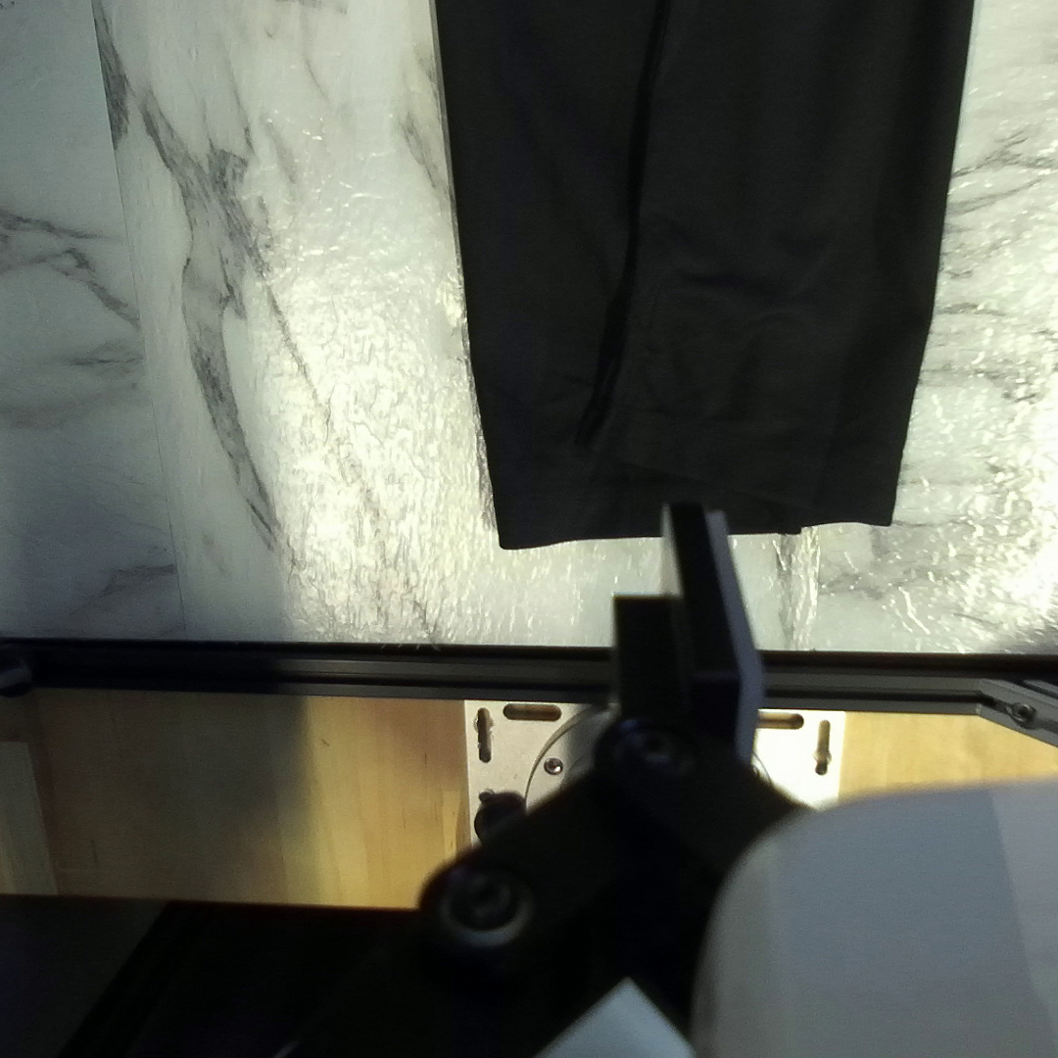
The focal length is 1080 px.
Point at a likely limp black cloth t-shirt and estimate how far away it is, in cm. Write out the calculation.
Pixel: (703, 141)
Edges: (463, 273), (936, 273)
Size in pixels = 936 - 463 = 473 px
Physical size: about 19.6 cm
Distance = focal length * physical size / size in pixels = 1080 * 19.6 / 473 = 44.8 cm
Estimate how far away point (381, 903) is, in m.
0.589
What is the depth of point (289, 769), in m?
0.565
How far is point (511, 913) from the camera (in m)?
0.096
